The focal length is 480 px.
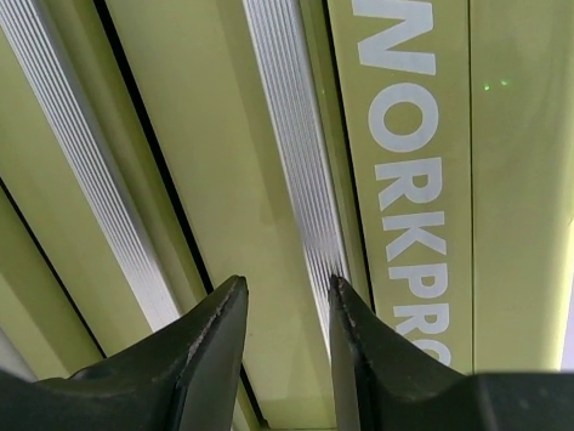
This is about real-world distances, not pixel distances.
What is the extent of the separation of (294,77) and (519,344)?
0.355ft

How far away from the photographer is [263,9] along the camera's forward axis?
0.107 m

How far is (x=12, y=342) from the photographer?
190 mm

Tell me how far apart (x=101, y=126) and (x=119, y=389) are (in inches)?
3.67

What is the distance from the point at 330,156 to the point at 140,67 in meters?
0.059

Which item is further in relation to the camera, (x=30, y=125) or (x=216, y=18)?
(x=30, y=125)

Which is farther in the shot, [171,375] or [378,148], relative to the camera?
[378,148]

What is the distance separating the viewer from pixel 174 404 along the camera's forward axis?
0.230 feet

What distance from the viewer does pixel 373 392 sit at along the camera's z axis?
61 mm

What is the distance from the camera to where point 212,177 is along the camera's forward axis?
0.495 feet

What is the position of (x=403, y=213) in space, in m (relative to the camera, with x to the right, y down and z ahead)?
(0.032, -0.001, 0.129)

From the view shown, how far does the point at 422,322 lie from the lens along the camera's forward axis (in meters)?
0.149

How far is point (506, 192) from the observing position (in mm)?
120

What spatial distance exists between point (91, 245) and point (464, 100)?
135mm

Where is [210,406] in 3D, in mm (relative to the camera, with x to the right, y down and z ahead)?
(-15, 39, 95)

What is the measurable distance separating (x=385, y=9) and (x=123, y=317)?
0.499 feet

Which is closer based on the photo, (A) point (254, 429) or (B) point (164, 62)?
(B) point (164, 62)

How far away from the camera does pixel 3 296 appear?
6.84 inches

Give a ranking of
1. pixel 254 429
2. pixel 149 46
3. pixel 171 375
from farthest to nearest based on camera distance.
pixel 254 429 → pixel 149 46 → pixel 171 375

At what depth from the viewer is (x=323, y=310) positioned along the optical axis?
0.154m

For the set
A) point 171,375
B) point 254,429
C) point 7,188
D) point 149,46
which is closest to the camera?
point 171,375

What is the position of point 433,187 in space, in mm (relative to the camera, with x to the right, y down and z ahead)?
(39, -7, 124)

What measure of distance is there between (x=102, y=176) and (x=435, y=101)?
0.311ft
